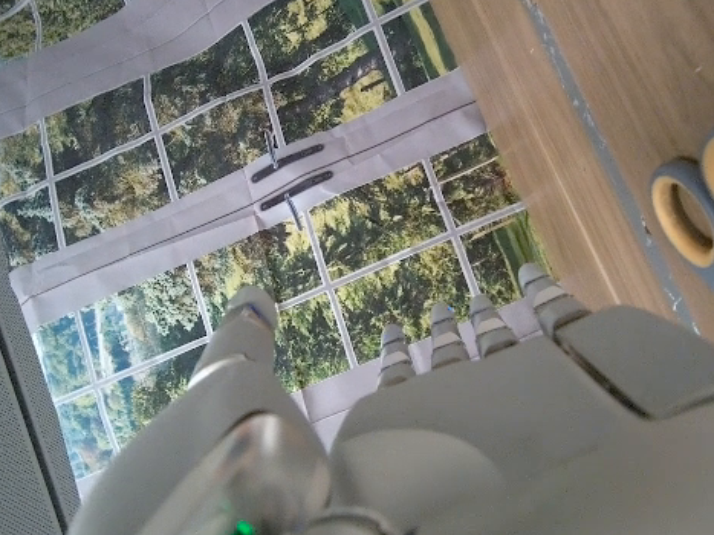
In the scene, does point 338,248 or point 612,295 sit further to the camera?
point 338,248

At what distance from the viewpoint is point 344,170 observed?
52.6 cm

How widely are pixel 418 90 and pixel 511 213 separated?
0.223 m

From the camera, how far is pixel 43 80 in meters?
0.712

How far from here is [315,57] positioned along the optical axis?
0.571 m

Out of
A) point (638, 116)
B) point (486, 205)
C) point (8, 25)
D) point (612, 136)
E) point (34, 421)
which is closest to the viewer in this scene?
point (638, 116)

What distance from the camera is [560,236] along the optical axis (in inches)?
14.56

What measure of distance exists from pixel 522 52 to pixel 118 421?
702mm

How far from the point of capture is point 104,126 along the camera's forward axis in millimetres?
650

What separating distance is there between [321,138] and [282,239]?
157 millimetres

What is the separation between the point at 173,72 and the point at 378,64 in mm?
363

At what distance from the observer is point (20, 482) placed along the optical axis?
3.747 feet

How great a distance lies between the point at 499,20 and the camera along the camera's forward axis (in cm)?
29.1

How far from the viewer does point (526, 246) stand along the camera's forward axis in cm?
46.8

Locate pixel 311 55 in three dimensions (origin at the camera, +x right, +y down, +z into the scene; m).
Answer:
(-0.070, -0.315, 0.574)

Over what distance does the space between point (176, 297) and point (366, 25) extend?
0.495m

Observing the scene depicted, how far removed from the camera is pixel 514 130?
376 mm

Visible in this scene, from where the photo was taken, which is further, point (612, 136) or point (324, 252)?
point (324, 252)

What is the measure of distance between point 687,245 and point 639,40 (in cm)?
9.4

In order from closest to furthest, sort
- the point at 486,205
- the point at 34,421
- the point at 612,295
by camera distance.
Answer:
the point at 612,295
the point at 486,205
the point at 34,421

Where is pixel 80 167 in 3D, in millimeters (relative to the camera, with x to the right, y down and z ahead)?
(-462, -155, 648)

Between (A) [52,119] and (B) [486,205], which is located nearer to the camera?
(B) [486,205]

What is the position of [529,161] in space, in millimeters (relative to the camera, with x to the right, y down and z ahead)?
(196, -110, 365)
